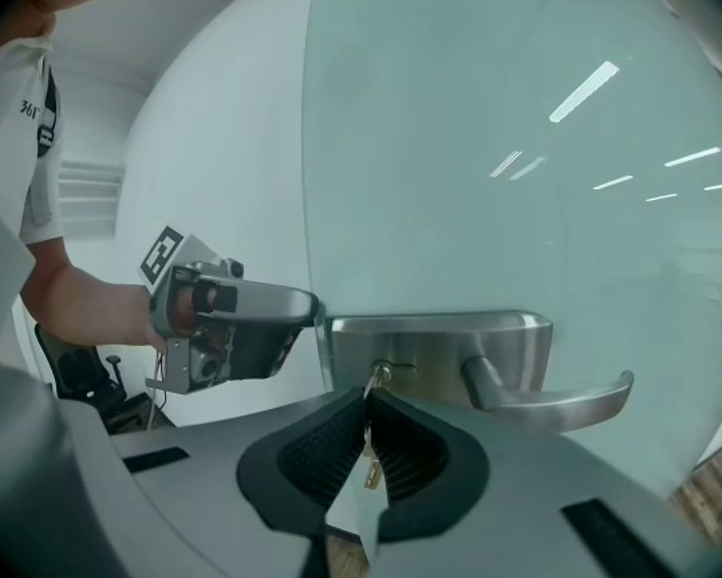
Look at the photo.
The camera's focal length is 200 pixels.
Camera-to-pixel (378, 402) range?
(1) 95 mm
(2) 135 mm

1

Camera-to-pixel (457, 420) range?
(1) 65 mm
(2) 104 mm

1

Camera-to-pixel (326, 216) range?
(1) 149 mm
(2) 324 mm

1

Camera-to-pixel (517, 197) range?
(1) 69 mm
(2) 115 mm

2

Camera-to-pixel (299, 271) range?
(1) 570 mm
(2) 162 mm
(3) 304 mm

3

